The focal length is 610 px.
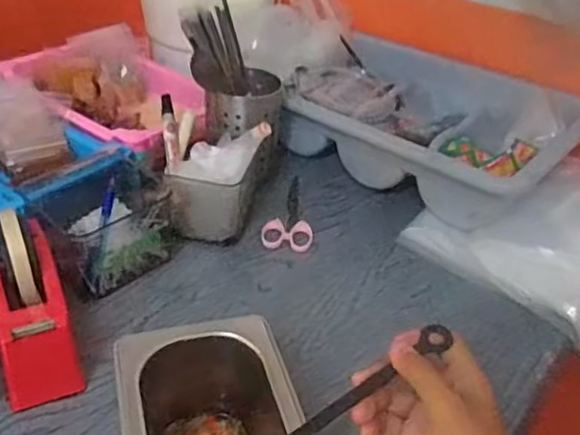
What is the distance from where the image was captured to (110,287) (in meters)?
0.61

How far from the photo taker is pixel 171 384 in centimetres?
47.5

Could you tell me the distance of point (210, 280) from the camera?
2.042 ft

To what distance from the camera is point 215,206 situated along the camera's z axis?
25.31 inches

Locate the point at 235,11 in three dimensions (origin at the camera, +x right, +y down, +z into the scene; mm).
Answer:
(-79, -298, 874)

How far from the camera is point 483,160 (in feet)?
2.36

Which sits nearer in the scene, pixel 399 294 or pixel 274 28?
pixel 399 294

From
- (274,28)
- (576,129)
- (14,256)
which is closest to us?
(14,256)

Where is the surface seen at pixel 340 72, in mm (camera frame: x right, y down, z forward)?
(73, -207, 867)

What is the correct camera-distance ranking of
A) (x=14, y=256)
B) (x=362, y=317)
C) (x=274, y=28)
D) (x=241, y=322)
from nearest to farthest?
(x=241, y=322)
(x=14, y=256)
(x=362, y=317)
(x=274, y=28)

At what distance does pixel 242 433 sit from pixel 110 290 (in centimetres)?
20.9

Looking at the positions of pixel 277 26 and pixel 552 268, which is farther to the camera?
pixel 277 26

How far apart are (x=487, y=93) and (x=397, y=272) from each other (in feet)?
1.02

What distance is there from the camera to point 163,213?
2.039 feet

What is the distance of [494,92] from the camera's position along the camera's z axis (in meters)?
0.81

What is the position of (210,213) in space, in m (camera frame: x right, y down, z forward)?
(-0.085, -0.004, 0.647)

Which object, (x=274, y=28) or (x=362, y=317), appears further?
(x=274, y=28)

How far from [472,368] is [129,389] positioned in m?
0.22

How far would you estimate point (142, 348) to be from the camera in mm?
412

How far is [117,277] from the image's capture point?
2.005ft

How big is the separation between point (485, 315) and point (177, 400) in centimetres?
32.5

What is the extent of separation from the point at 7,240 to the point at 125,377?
187 mm

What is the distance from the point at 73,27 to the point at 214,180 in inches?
22.62
